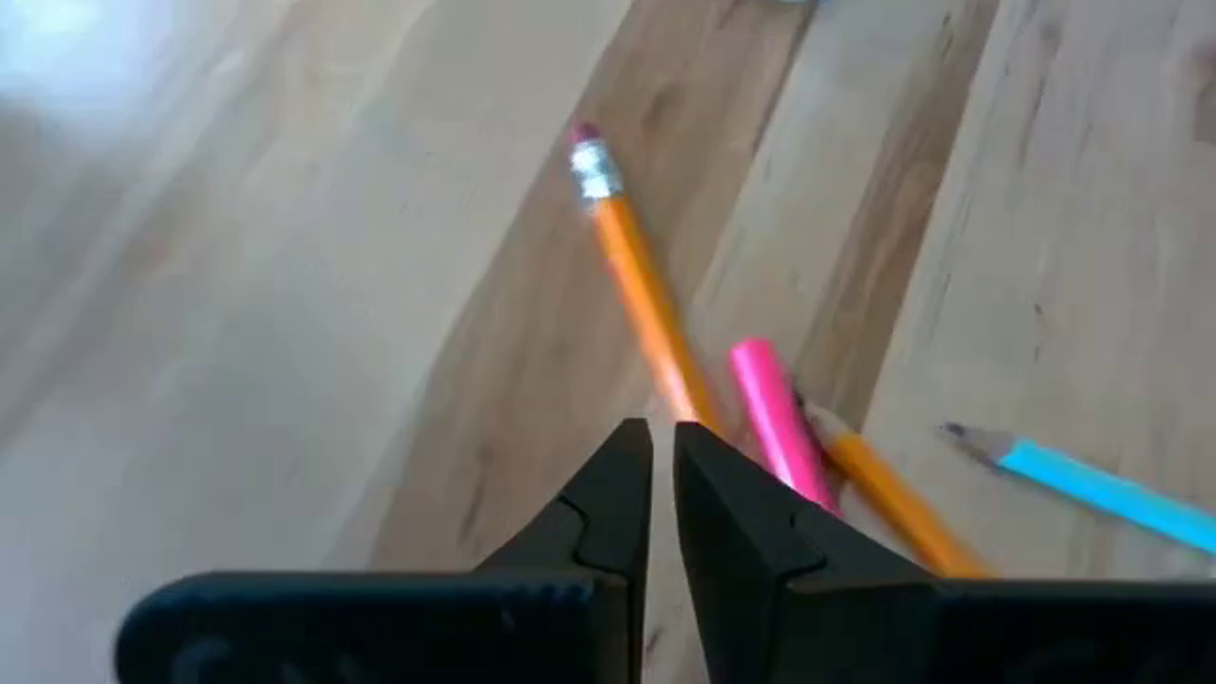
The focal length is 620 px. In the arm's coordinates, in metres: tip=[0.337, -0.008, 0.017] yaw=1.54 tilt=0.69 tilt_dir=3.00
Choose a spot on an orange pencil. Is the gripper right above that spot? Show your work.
Orange pencil: at (637, 285)
Where the gripper would land: (653, 472)
Offset right in the picture ~ -0.004 m
Offset up in the picture ~ 0.040 m
Picture right, in the arm's axes = (cos(yaw), sin(yaw)) = (cos(1.54), sin(1.54)) = (0.031, 1.000)
Picture up, in the arm's axes = (-sin(yaw), cos(yaw)) = (-1.000, 0.031)
Move = offset right * picture right + offset up * picture up = -0.004 * (0.031, 1.000) + 0.040 * (-1.000, 0.031) = (-0.040, -0.003) m
Goal = tip + move = (0.337, -0.008) + (-0.040, -0.003) = (0.297, -0.011) m
Distance to move = sqrt((-0.040)**2 + (-0.003)**2) = 0.040 m
Lined up (within 0.02 m)? 0.040 >= 0.02, so no
